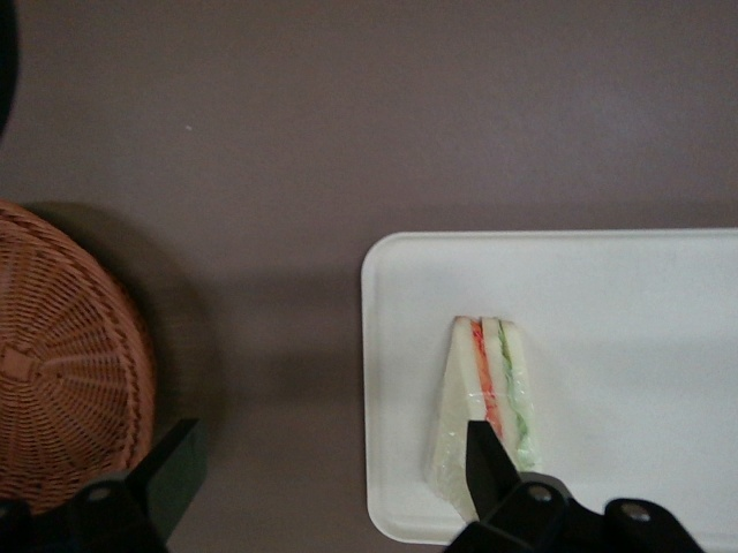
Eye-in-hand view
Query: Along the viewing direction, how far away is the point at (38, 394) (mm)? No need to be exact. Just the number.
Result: 391
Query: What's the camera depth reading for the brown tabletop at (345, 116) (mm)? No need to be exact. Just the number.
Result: 335
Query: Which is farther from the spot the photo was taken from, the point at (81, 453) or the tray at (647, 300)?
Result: point at (81, 453)
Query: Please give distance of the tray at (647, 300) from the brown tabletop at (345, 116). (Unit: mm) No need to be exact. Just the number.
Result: 264
